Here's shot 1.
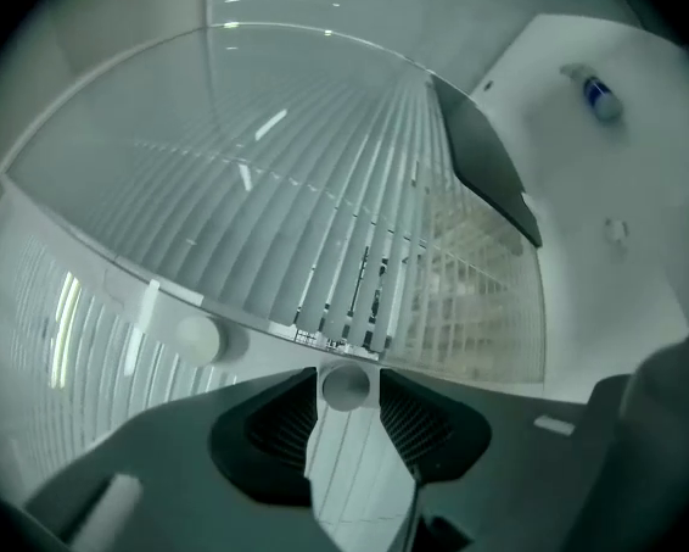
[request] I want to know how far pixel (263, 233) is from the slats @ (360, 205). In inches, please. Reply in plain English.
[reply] They're about 4.1 inches apart.
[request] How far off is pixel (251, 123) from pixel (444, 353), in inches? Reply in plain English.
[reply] That's roughly 14.4 inches.
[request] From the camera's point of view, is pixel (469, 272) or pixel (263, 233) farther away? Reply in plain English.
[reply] Pixel (469, 272).
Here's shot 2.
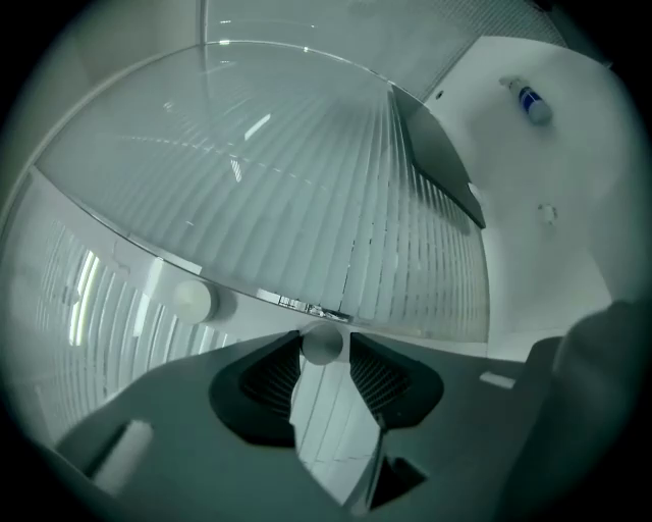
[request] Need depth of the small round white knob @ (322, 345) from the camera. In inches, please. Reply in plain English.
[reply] Its depth is about 4.2 inches.
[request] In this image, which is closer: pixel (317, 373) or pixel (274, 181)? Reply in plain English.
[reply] Pixel (317, 373) is the nearer one.
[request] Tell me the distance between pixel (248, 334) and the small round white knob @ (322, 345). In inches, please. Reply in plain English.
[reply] approx 2.3 inches
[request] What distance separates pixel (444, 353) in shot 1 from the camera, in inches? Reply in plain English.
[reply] Depth: 6.4 inches.
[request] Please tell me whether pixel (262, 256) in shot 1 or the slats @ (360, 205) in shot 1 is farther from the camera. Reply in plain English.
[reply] I'd go with the slats @ (360, 205) in shot 1.
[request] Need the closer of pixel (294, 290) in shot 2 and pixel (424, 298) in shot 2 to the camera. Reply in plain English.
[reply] pixel (294, 290) in shot 2
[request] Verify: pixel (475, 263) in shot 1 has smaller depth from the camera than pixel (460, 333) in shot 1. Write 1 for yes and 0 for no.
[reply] 0
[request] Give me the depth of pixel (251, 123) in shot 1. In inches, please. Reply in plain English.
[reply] It's roughly 7.6 inches from the lens.
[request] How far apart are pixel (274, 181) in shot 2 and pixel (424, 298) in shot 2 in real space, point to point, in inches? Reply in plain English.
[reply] Looks like 9.5 inches.
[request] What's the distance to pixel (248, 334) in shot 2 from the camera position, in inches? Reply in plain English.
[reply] It's about 4.1 inches away.
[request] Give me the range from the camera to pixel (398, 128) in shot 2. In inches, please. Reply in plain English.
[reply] About 12.4 inches from the camera.
